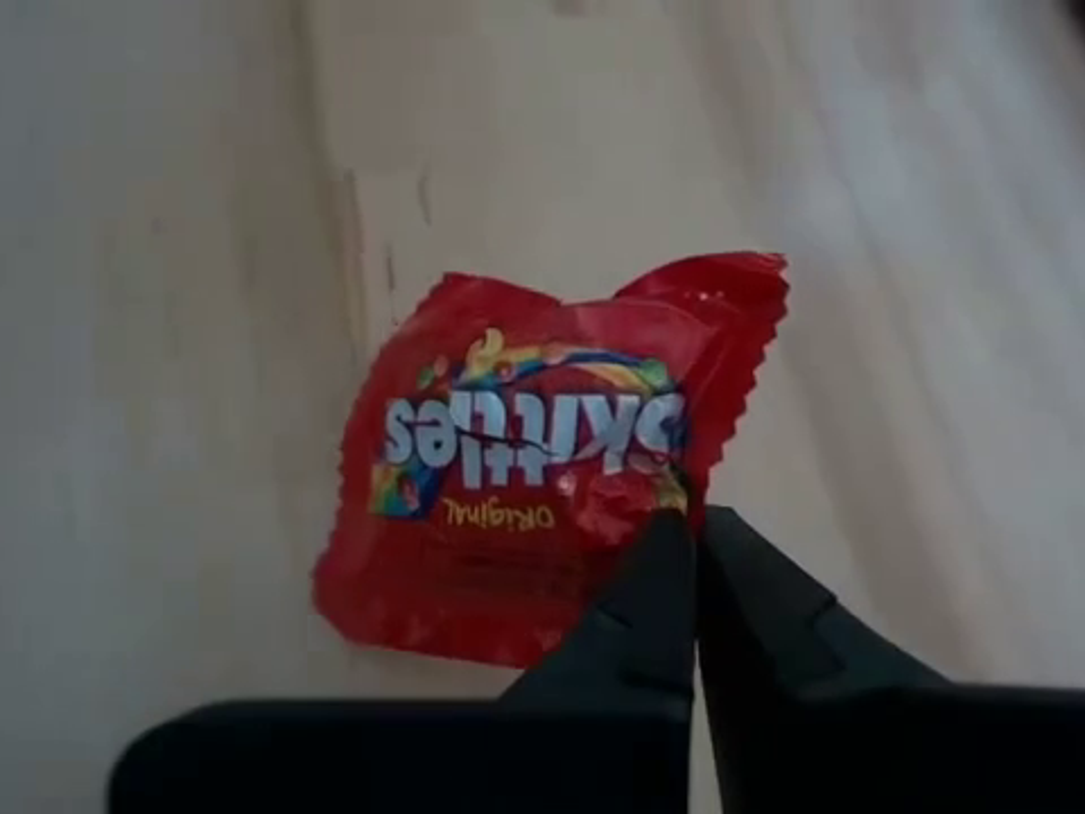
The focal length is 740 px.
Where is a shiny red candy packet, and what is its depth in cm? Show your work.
Pixel: (543, 403)
Endpoints: (370, 370), (702, 502)
Apparent size = sqrt((702 - 370)**2 + (502 - 370)**2) = 357 px
True size ~ 5.4 cm
Depth = focal length * true size / apparent size = 740 * 5.4 / 357 = 11.2 cm
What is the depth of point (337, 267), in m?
0.160
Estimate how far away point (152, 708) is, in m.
0.117
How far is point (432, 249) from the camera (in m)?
0.171
